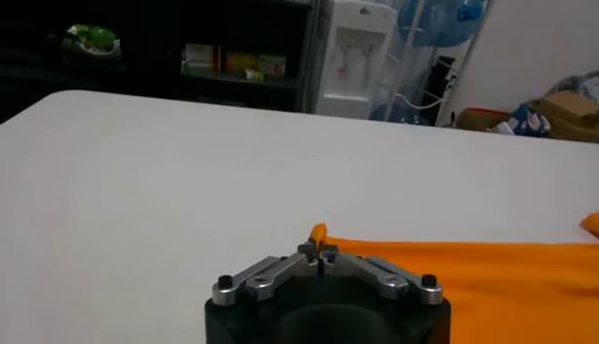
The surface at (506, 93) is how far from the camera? Approximately 2063 mm.
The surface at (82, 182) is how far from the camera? Approximately 268 mm.
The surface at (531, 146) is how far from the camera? Approximately 495 mm.
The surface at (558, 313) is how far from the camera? Approximately 226 mm.
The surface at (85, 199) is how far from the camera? Approximately 252 mm.
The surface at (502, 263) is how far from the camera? Approximately 260 mm.
